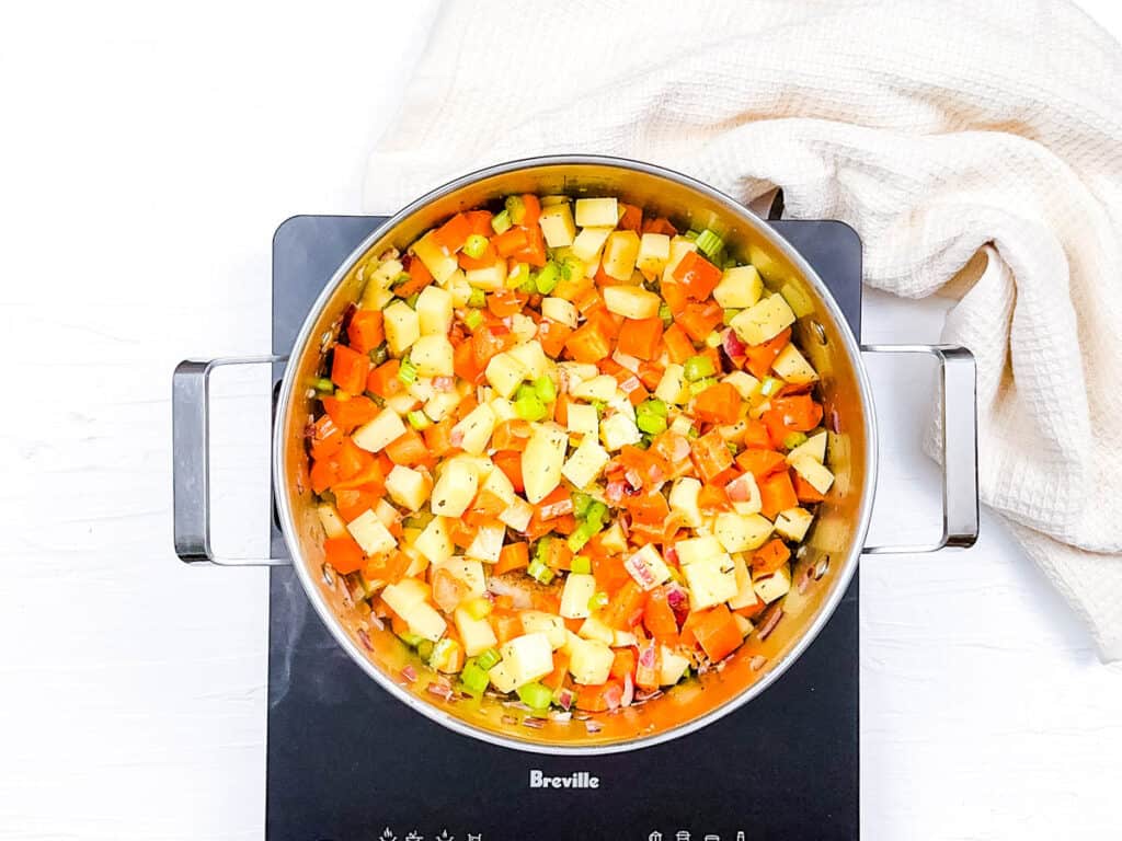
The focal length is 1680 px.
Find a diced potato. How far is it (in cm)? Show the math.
Position in the image: (544, 461)
Edge pixels: (533, 502), (552, 424)
Span in pixels = sqrt((552 - 533)**2 + (502 - 424)**2) = 80 px
Real span ~ 3.7 cm
Distance from the camera = focal length * real span / span in pixels = 1680 * 3.7 / 80 = 77.7 cm
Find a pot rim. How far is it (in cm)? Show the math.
Position in the image: (843, 572)
Edge pixels: (299, 572), (856, 343)
Span in pixels = sqrt((856 - 299)**2 + (572 - 343)**2) = 602 px
Real span ~ 25.7 cm
Distance from the camera = focal length * real span / span in pixels = 1680 * 25.7 / 602 = 71.7 cm
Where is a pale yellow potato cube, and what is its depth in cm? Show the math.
Position in the image: (763, 320)
Edge pixels: (736, 332), (790, 309)
Span in pixels = sqrt((790 - 736)**2 + (332 - 309)**2) = 59 px
Real span ~ 2.7 cm
Distance from the camera = focal length * real span / span in pixels = 1680 * 2.7 / 59 = 76.9 cm
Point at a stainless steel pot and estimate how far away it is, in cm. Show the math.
Position in the image: (812, 560)
Edge pixels: (179, 475), (975, 448)
Span in pixels = sqrt((975 - 179)**2 + (475 - 448)**2) = 796 px
Real span ~ 35.3 cm
Distance from the camera = focal length * real span / span in pixels = 1680 * 35.3 / 796 = 74.5 cm
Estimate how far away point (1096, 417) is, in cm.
83.2
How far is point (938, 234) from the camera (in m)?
0.811
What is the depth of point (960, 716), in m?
0.853
